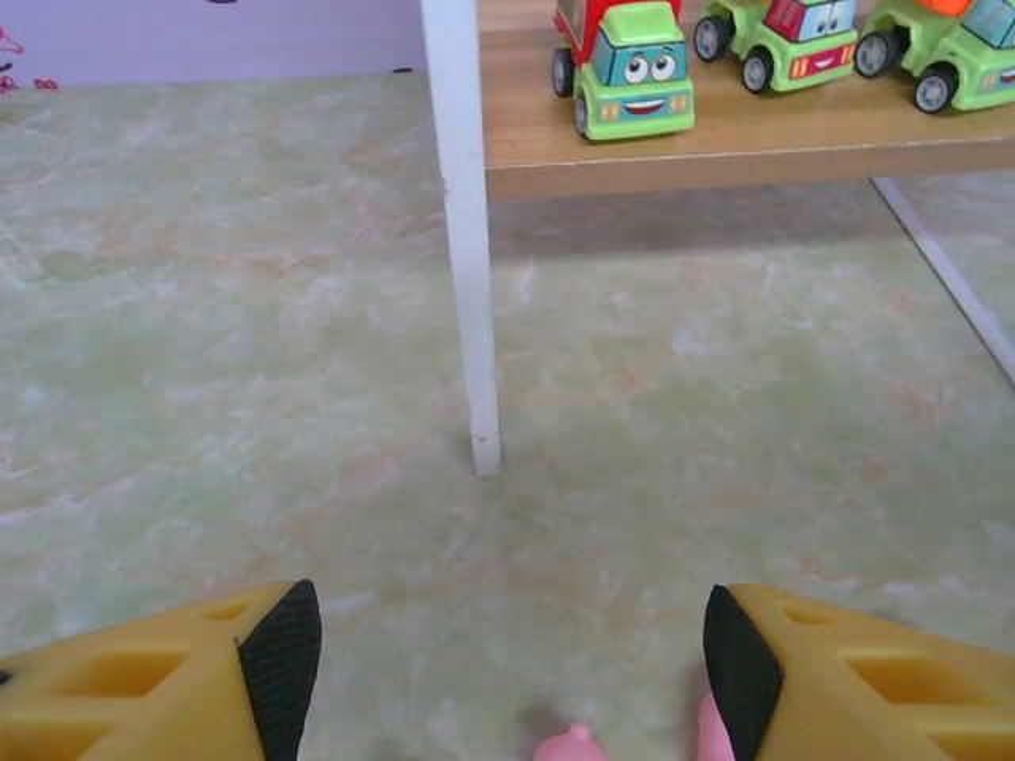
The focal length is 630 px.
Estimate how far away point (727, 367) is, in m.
0.329
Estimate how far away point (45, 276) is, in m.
0.369
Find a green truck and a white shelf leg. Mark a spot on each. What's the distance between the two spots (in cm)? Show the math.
Green truck: pixel (790, 43), depth ≈ 17.3 cm
White shelf leg: pixel (478, 352), depth ≈ 22.0 cm
Difference in the image plane ≈ 12.4 cm
Depth difference = 22.0 - 17.3 = 4.7 cm
Total distance = sqrt(difference in the image plane^2 + depth difference^2) = sqrt(12.4^2 + 4.7^2) = 13.3 cm
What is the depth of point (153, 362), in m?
0.331
